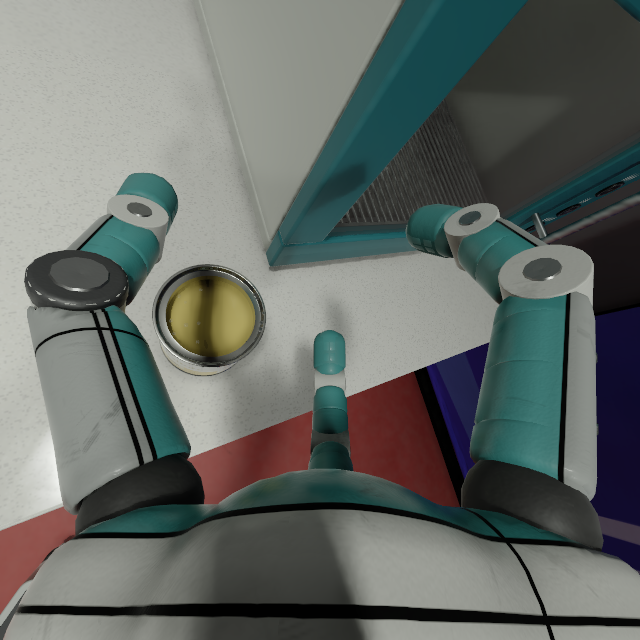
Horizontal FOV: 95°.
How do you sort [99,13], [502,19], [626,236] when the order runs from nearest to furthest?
[502,19], [99,13], [626,236]

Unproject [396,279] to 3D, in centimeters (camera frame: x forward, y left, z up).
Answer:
(37.9, -10.0, 5.3)

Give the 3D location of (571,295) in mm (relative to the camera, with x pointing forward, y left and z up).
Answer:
(60, -52, 5)

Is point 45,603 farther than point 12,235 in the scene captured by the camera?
No

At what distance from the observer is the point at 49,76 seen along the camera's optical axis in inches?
10.38

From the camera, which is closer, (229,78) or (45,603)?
(45,603)

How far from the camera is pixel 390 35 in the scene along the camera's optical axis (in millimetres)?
118

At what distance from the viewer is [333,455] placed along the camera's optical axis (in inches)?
4.74

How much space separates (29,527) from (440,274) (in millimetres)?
1231

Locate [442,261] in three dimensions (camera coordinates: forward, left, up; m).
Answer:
(0.428, -0.181, 0.086)

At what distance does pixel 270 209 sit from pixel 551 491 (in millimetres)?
261

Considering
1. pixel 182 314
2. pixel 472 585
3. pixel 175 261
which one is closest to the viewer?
pixel 472 585

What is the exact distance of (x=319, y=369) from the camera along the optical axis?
0.156 m

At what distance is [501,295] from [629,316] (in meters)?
1.054

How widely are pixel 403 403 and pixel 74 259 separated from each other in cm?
151.0

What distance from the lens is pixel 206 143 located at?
314 mm

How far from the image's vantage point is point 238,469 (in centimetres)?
105.6

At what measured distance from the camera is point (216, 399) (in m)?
0.252

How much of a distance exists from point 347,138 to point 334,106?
0.83 inches

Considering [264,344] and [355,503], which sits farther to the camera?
[264,344]

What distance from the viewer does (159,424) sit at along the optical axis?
0.174ft

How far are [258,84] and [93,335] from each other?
259 mm

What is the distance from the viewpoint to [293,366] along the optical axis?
0.289 metres
